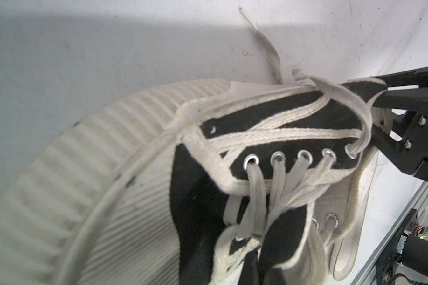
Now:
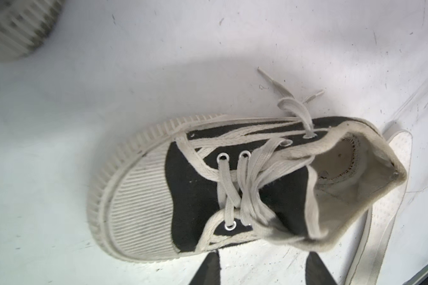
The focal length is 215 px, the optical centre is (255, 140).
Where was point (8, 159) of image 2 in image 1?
out of view
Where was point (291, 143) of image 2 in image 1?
moved
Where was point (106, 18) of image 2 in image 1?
out of view
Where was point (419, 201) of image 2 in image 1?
[384, 173]
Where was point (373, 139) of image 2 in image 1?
moved
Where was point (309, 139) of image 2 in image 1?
moved
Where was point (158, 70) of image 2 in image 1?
[109, 18]
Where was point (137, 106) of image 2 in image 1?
[79, 71]
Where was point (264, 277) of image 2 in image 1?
hidden
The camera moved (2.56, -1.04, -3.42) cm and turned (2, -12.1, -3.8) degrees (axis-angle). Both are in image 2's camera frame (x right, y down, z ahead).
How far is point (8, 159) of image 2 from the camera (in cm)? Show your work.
Same point in image 1: out of view, so can't triangulate
Depth by eye ≈ 13.1 cm
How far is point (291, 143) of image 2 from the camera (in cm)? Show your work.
Same point in image 1: it moved, so can't triangulate
Depth by eye ≈ 13.7 cm
